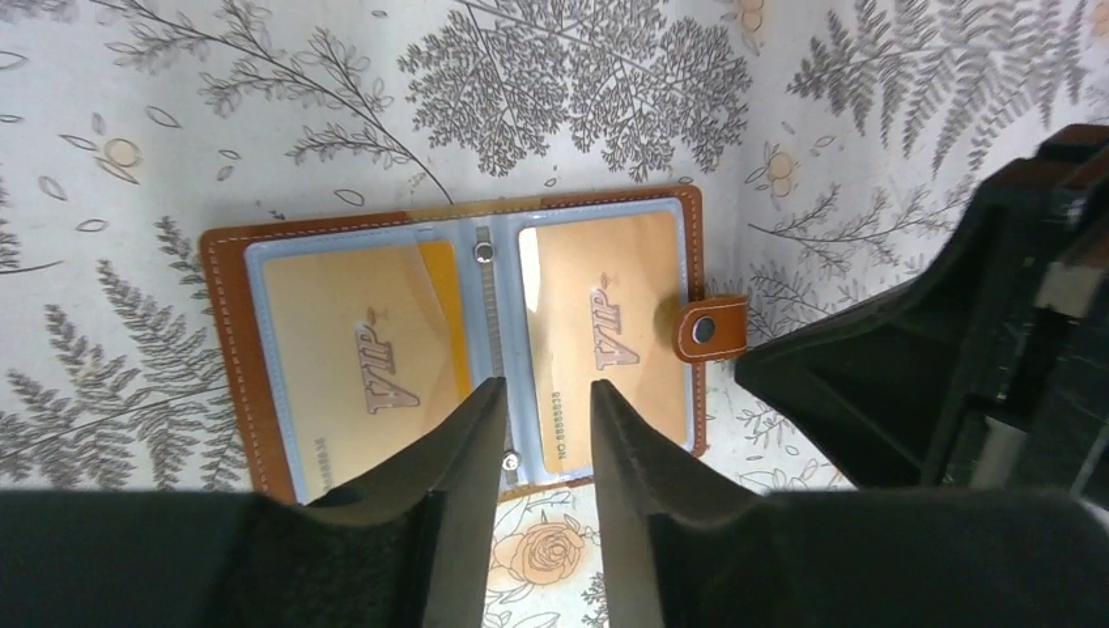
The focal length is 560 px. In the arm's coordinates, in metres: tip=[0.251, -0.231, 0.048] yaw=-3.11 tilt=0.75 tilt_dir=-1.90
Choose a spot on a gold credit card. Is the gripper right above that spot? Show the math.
Gold credit card: at (602, 274)
Where the gripper would land: (512, 353)
Offset right in the image ≈ 0.032 m
Offset up in the image ≈ 0.026 m
Image right, in the arm's axes = (cos(yaw), sin(yaw)) = (cos(-3.11), sin(-3.11)) = (-1.000, -0.032)
Image up, in the arm's axes = (-sin(yaw), cos(yaw)) = (0.032, -1.000)
Move = offset right × image right + offset up × image up = 0.032 × (-1.000, -0.032) + 0.026 × (0.032, -1.000) = (-0.031, -0.027) m
Goal = tip + move = (0.251, -0.231) + (-0.031, -0.027) = (0.220, -0.258) m
Distance to move = √((-0.031)² + (-0.027)²) = 0.041 m
Lined up (within 0.02 m)? 0.041 ≥ 0.02, so no
